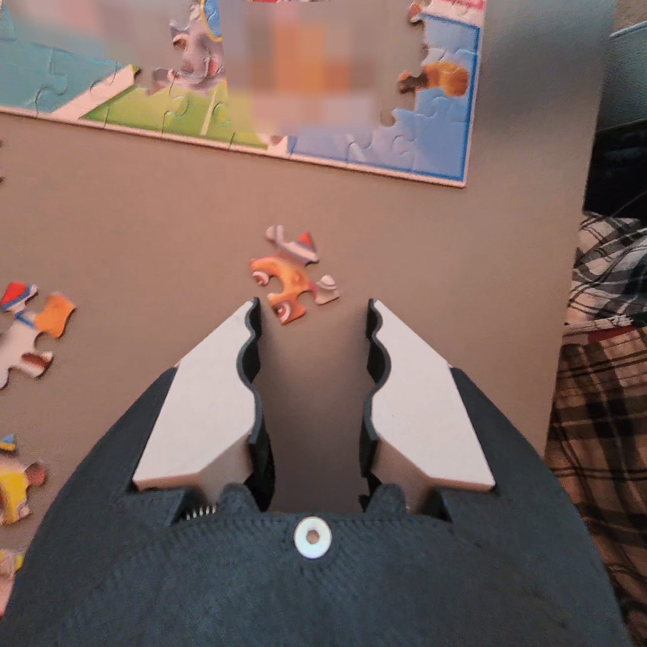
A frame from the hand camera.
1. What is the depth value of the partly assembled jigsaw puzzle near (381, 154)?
approx. 0.167 m
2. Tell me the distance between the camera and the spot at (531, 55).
approx. 0.181 m
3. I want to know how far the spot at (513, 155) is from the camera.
approx. 0.174 m
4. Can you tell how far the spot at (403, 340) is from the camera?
approx. 0.104 m
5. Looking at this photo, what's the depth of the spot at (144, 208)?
approx. 0.154 m
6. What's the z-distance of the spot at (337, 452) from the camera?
approx. 0.149 m
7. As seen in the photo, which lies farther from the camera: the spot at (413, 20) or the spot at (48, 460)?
the spot at (413, 20)
